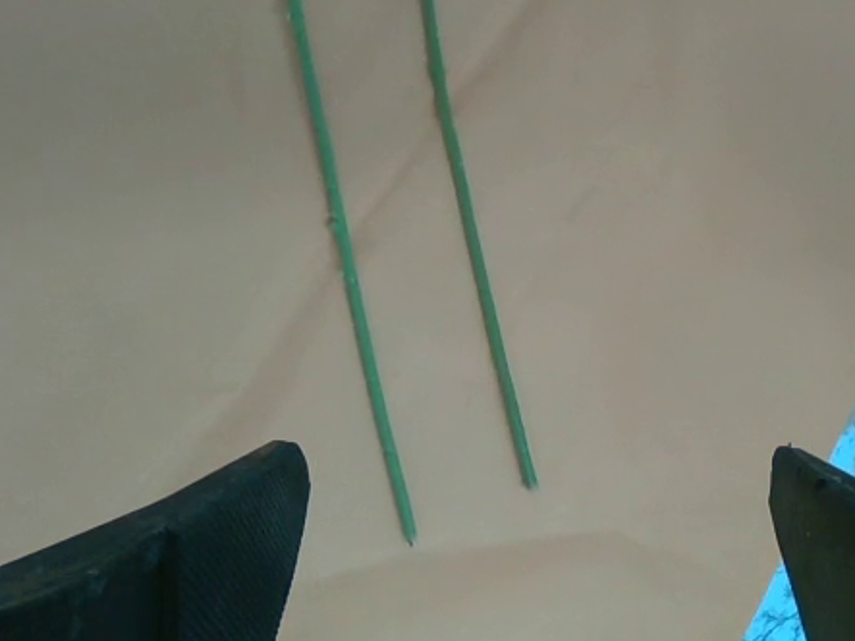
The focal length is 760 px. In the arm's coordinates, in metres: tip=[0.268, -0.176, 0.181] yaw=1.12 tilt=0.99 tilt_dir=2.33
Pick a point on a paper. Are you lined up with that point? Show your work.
Paper: pixel (736, 111)
Where the gripper would land if it went straight down: (341, 424)
Error right in the image ≈ 0.198 m
Error up in the image ≈ 0.156 m
Image right, in the arm's axes = (cos(yaw), sin(yaw)) = (cos(1.12), sin(1.12)) = (0.436, 0.900)
Image up, in the arm's axes = (-sin(yaw), cos(yaw)) = (-0.900, 0.436)
Move = error right * image right + error up * image up = 0.198 * (0.436, 0.900) + 0.156 * (-0.900, 0.436) = (-0.054, 0.246) m
Goal = tip + move = (0.268, -0.176) + (-0.054, 0.246) = (0.214, 0.070) m
Length of the move = sqrt((-0.054)^2 + 0.246^2) = 0.252 m
Lined up (within 0.02 m)? 0.252 >= 0.02, so no
